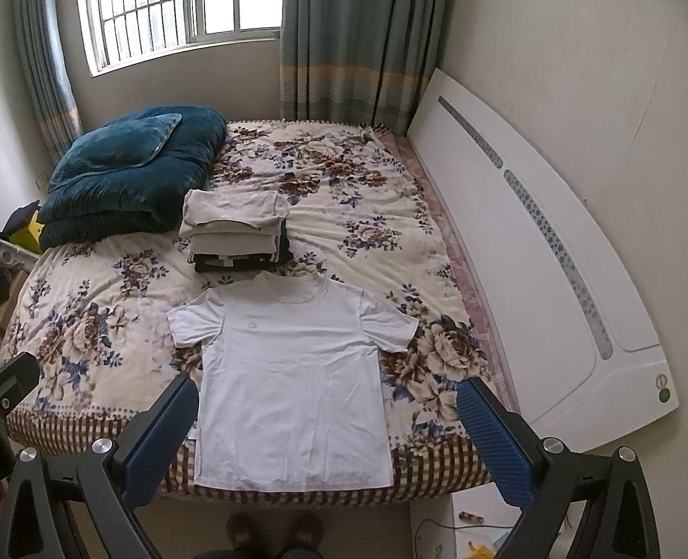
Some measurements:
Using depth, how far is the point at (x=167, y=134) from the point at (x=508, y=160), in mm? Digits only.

1355

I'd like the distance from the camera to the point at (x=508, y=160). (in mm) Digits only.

943

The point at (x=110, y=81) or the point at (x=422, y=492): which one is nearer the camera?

point at (x=422, y=492)

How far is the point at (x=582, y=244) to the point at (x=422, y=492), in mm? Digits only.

769

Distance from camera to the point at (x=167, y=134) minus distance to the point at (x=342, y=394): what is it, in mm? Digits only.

323

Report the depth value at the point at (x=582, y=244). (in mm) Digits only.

648

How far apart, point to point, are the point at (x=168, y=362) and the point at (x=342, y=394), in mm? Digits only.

471

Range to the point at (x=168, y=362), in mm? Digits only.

706

